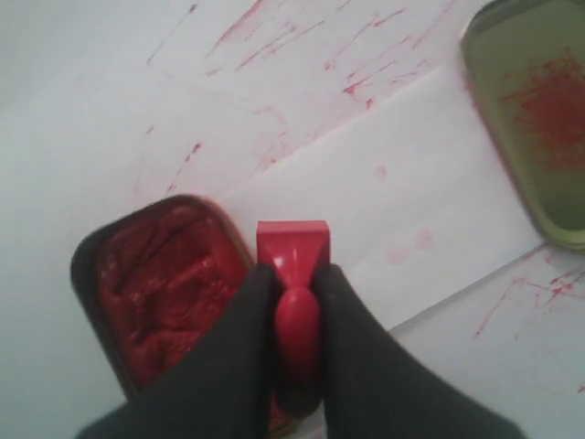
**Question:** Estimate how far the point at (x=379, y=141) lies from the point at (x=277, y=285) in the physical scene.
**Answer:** 150 millimetres.

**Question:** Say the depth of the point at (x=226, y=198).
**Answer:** 247 millimetres.

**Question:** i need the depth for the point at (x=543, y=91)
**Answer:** 236 millimetres.

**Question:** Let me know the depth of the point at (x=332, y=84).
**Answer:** 245 millimetres.

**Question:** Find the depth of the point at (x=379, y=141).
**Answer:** 241 millimetres.

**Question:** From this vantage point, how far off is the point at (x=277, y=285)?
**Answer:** 110 millimetres.

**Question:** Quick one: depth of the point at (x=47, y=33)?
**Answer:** 260 millimetres.

